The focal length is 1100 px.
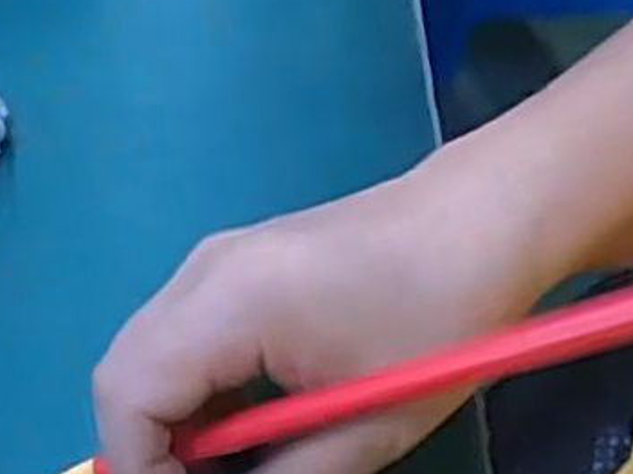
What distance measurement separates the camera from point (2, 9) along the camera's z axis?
0.56 meters

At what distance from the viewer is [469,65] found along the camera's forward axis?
1.26m

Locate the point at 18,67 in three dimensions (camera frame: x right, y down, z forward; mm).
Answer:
(-162, -93, 581)

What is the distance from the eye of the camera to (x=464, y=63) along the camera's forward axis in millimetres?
1250

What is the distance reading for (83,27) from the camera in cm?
58.2

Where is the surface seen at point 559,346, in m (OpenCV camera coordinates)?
(0.051, 0.024, 0.259)

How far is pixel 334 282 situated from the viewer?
0.27 m

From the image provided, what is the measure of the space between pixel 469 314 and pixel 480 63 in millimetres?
1021

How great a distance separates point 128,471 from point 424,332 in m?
0.08

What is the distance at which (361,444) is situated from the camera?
0.928 feet

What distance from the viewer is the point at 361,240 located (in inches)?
10.98

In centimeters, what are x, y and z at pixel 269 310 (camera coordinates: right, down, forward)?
(-1.2, 1.8, 26.7)

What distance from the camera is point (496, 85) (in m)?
1.29

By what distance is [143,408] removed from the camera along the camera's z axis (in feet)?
0.86
